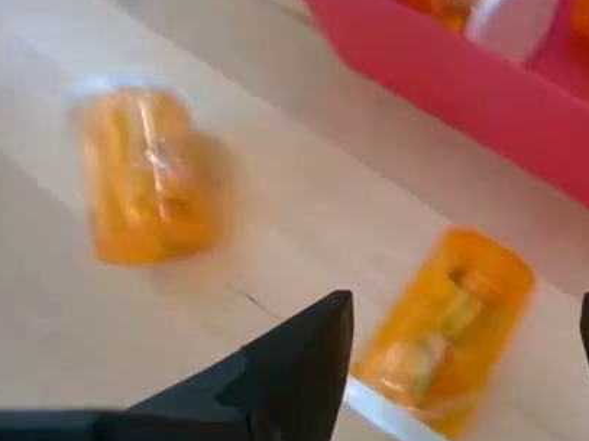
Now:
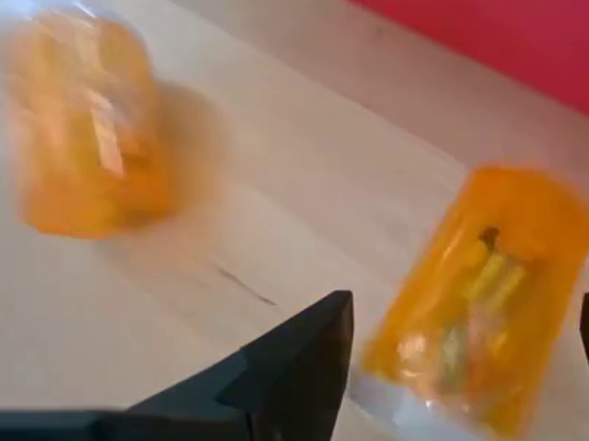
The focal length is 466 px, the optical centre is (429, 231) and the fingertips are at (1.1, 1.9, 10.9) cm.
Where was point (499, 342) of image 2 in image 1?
[460, 359]
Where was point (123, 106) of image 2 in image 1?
[171, 162]
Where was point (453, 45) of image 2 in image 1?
[440, 117]
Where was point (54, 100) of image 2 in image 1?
[121, 162]
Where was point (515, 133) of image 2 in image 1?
[485, 191]
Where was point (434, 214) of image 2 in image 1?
[416, 254]
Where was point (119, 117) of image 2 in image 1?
[168, 172]
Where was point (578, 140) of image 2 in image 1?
[534, 198]
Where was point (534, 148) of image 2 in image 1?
[500, 202]
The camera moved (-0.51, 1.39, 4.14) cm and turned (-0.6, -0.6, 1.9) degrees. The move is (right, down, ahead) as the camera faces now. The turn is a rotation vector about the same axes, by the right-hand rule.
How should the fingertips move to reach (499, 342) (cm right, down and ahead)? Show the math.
In image 1: (460, 359)
Lens distortion: small
Corrected for the turn = (460, 359) rotated by (0.6, 0.6, -1.9) degrees = (469, 353)
Parallax in x = 469 - 499 = -30 px
Pixels from centre = 469 - 429 = 40 px
Depth = (focal length × move right - pixels from centre × move ahead) / parallax = (466 × (-0.51) - 40 × 4.14) / (-30) = (-237.66 - 165.6) / (-30) = -403.26 / (-30) = 13.4 cm
Right of the camera = (x - centre x) × depth / focal length = (499 - 429) × 13.4 / 466 = 2.0 cm
Down from the camera = (y - centre y) × depth / focal length = (342 - 231) × 13.4 / 466 = 3.2 cm
Offset = (right, down, depth) - fingertips = (2.0, 3.2, 13.4) - (1.1, 1.9, 10.9) = (0.9, 1.3, 2.5) cm
Between the fingers? no
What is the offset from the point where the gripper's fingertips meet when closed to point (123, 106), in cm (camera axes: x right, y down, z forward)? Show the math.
In image 1: (171, 162)
Lens distortion: small
Corrected for the turn = (171, 162) rotated by (0.6, 0.6, -1.9) degrees = (175, 166)
Parallax in y = 166 - 106 = 60 px
Pixels from centre = 166 - 231 = -65 px
Depth = (focal length × move down - pixels from centre × move ahead) / parallax = (466 × 1.39 - (-65) × 4.14) / 60 = (647.74 - (-269.1)) / 60 = 916.84 / 60 = 15.3 cm
Right of the camera ≈ -10.2 cm
Down from the camera ≈ -4.2 cm
Offset = (right, down, depth) - fingertips = (-10.2, -4.2, 15.3) - (1.1, 1.9, 10.9) = (-11.3, -6.1, 4.4) cm
Between the fingers? no
